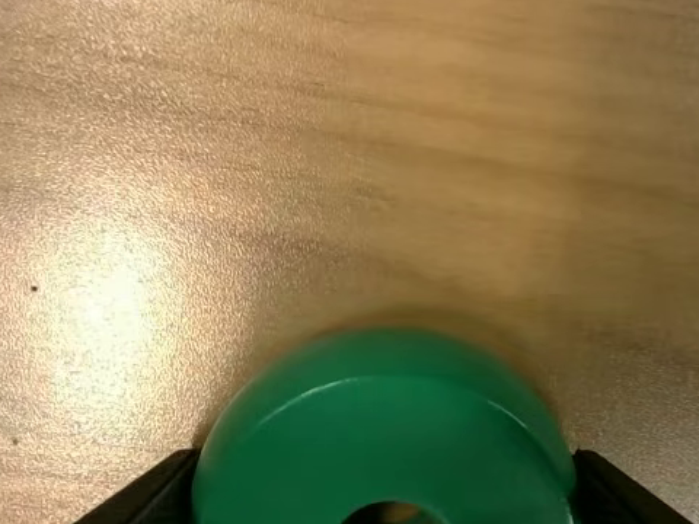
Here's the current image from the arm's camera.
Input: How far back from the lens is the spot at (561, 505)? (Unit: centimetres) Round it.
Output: 8 cm
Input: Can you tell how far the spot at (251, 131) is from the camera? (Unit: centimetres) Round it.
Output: 9 cm
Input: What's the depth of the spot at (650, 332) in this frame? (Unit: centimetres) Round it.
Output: 9 cm
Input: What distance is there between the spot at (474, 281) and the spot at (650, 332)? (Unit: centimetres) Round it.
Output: 3 cm
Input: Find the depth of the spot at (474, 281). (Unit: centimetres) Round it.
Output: 9 cm
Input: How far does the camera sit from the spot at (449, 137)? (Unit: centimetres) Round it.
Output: 9 cm
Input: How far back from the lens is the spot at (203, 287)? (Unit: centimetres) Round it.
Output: 9 cm
